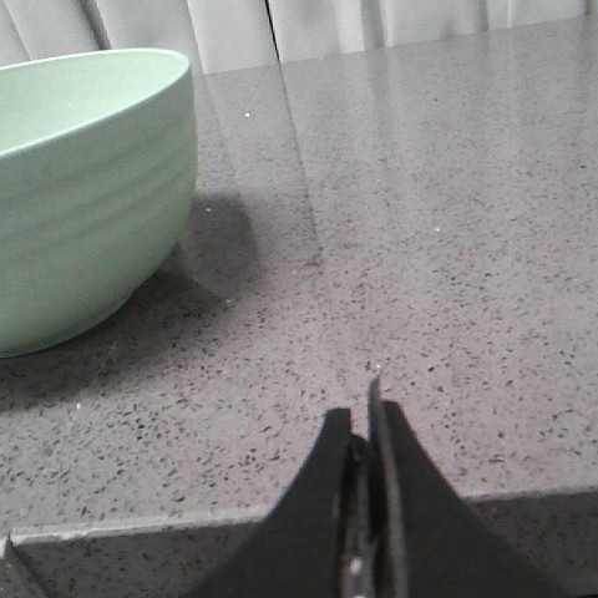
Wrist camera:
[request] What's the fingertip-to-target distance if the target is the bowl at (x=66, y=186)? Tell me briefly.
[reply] Straight-line range from the fingertips to the bowl: 5.9 inches.
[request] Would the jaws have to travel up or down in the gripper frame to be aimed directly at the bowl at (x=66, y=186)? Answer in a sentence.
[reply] In the gripper's frame, pointing straight at the bowl at (x=66, y=186) requires the gripper to move up.
